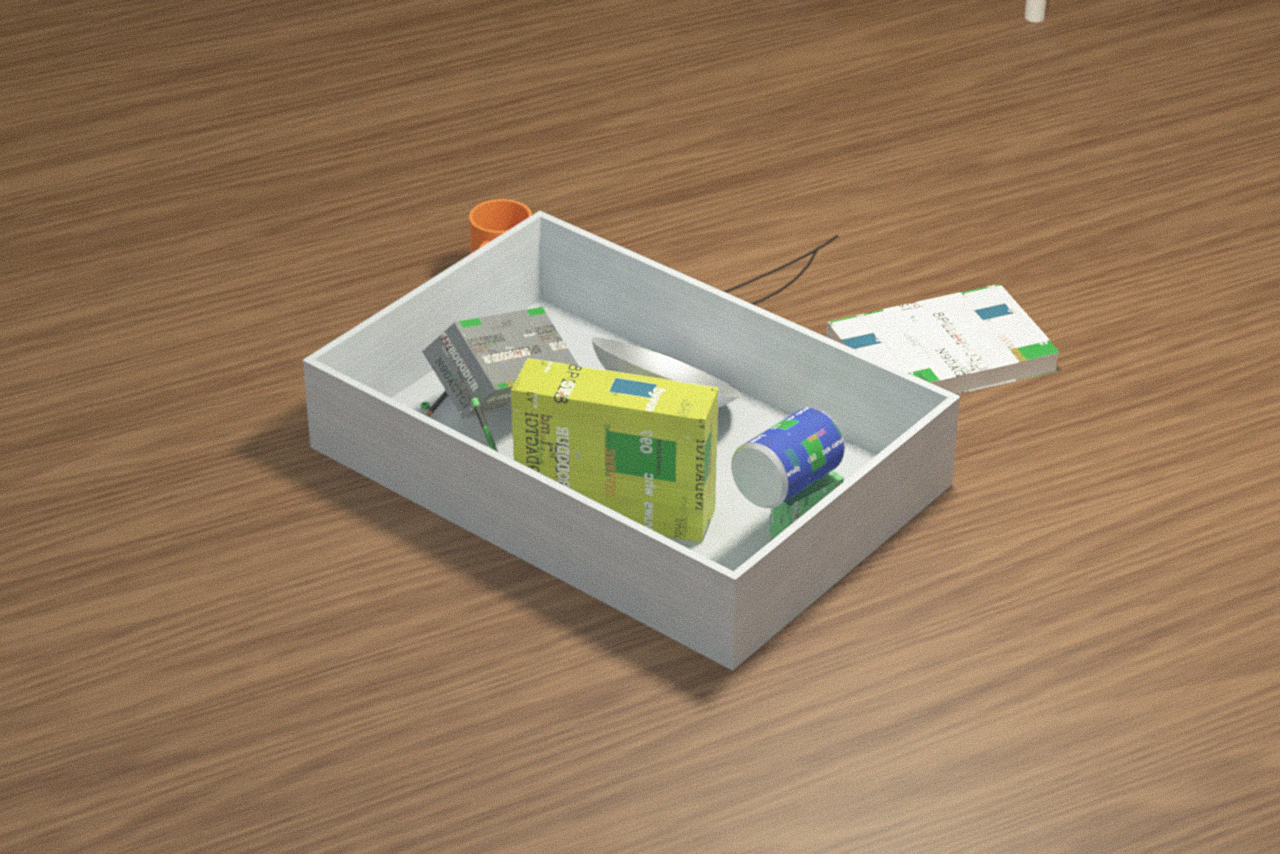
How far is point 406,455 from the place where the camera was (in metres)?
2.974

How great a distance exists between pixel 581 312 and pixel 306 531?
0.505 metres

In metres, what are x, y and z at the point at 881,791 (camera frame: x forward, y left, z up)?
(2.642, -0.233, -0.352)

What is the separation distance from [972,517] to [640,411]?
40.0 centimetres

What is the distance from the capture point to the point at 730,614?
8.998 ft

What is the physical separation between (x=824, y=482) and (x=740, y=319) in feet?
0.926

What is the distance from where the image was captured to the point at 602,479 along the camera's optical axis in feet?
9.608

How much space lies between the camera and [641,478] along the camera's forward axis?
2914mm

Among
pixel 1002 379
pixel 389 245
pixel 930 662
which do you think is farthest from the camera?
pixel 389 245

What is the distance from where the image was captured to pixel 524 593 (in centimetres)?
288.1

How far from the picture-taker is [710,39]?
3.860 meters

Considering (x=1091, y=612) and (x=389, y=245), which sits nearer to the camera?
(x=1091, y=612)

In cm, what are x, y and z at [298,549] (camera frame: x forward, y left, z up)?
(293.9, 36.7, -13.2)

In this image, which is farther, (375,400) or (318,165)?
(318,165)

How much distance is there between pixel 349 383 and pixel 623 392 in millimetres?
314

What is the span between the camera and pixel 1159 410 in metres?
3.146

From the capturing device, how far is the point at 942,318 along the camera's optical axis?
3.249m

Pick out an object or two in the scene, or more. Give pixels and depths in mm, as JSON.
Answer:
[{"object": "box", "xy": [493, 356], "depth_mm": 3019}]
